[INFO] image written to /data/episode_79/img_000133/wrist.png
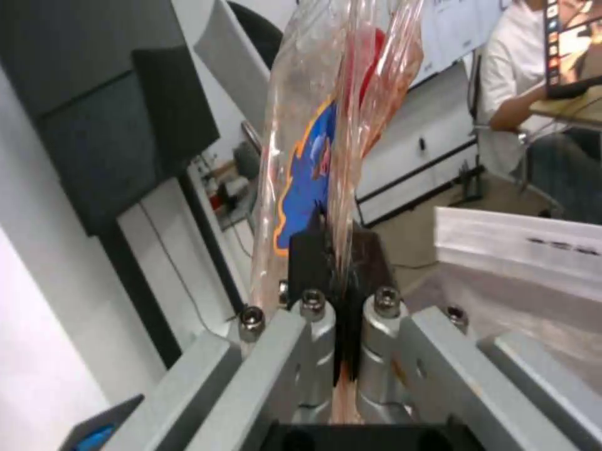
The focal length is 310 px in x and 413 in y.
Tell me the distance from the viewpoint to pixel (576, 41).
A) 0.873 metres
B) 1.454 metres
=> A)
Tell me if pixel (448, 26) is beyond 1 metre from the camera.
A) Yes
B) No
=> A)
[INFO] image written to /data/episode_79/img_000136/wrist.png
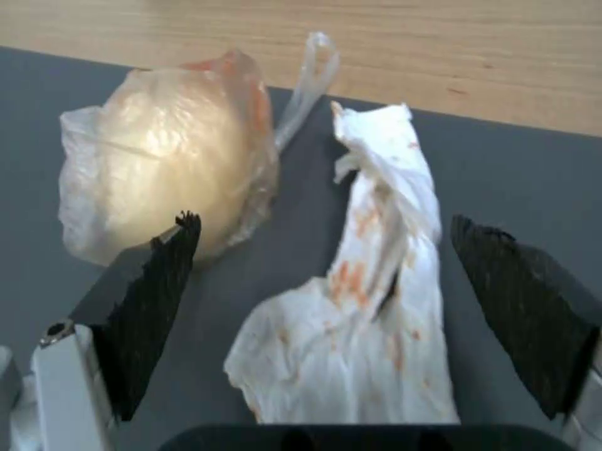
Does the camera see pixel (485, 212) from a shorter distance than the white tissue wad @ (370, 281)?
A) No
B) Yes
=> A)
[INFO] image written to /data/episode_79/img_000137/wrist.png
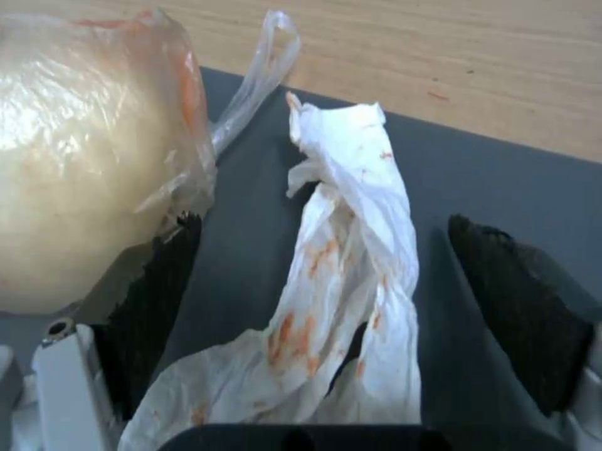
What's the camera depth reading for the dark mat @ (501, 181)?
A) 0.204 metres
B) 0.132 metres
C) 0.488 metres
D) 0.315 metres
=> B)
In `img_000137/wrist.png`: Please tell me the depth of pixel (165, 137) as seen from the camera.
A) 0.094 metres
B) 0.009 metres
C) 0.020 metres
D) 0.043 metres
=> A)
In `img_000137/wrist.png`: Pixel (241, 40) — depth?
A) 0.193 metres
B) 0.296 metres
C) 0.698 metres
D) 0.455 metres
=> A)
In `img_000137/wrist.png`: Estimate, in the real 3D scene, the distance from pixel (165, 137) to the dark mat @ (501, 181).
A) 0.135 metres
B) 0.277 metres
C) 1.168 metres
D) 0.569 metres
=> A)
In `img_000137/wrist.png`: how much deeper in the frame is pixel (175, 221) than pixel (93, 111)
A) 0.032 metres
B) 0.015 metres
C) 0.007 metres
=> A)
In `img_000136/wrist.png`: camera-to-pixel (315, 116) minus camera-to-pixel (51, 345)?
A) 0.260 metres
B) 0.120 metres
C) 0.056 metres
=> B)
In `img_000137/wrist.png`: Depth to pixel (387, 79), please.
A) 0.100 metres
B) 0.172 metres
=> B)
